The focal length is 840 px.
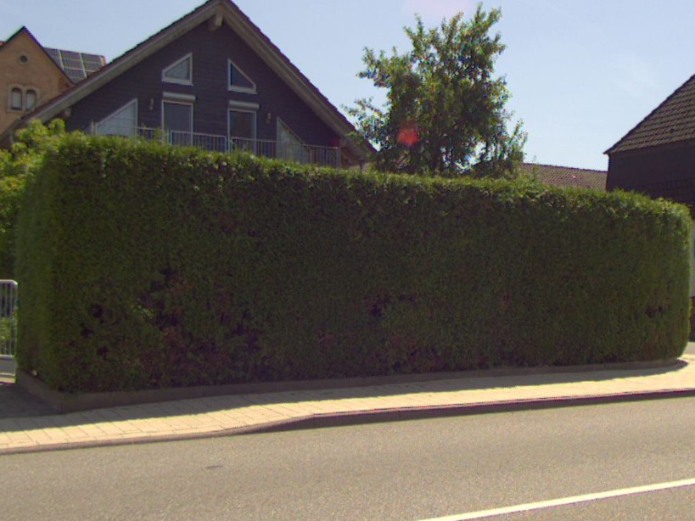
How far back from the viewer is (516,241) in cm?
1188

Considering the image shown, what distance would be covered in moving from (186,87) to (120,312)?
15.8 meters

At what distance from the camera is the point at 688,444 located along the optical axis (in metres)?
7.44

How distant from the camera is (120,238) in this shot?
9044 millimetres

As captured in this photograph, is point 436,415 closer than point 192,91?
Yes

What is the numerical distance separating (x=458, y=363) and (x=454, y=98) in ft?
31.9

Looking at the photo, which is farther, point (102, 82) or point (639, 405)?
point (102, 82)

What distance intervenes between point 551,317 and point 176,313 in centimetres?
565

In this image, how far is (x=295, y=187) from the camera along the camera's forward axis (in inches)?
401

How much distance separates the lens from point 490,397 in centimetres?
939

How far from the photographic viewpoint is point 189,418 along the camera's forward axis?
8.16m

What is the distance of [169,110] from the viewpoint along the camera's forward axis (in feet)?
77.5

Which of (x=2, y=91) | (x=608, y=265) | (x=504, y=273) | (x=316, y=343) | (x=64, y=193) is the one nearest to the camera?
(x=64, y=193)

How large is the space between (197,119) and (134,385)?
15755 mm

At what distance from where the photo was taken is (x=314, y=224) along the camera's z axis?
33.7 feet

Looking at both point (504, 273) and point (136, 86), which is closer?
point (504, 273)

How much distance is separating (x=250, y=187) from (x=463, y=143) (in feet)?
49.0

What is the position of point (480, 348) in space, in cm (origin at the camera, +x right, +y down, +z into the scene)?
(186, 118, 1153)

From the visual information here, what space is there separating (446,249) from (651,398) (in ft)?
10.4

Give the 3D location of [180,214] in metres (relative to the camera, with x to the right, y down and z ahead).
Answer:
(-1.86, -0.49, 9.37)

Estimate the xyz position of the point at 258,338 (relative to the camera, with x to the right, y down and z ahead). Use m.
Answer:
(-1.05, 0.89, 9.91)

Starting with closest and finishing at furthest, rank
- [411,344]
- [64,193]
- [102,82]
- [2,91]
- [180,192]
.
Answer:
[64,193], [180,192], [411,344], [102,82], [2,91]

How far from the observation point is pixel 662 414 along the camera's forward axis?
9.03 meters
